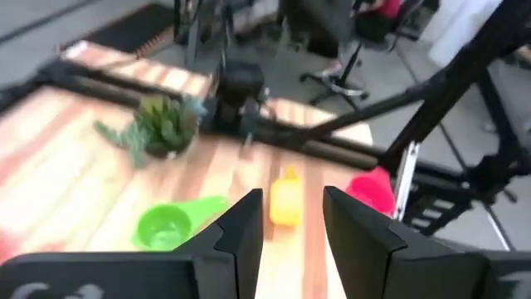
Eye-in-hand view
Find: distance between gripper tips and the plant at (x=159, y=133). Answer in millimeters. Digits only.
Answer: 362
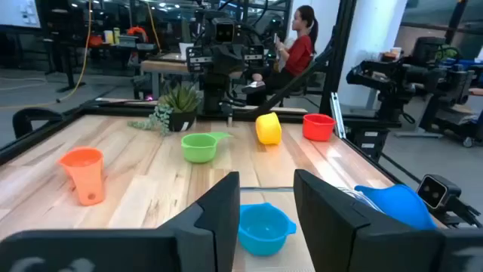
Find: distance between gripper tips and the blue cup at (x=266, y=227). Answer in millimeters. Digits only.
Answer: 234
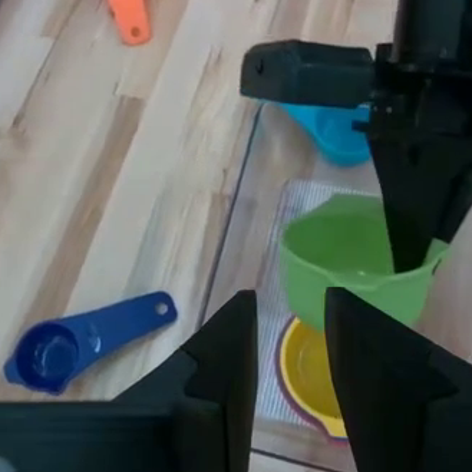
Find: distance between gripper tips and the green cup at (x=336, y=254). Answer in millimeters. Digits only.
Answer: 146
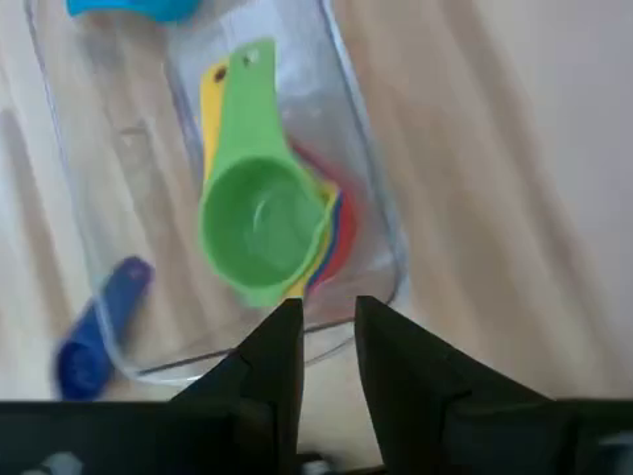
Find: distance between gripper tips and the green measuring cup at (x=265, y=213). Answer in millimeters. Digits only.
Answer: 173
